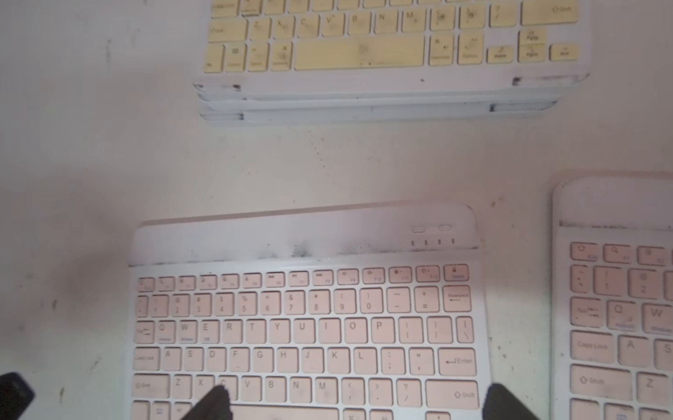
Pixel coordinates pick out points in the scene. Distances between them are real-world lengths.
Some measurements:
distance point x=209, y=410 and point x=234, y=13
Somewhere around 0.227 m.

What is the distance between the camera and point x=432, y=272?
Its depth is about 0.187 m.

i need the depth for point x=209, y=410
Maybe 0.080 m.

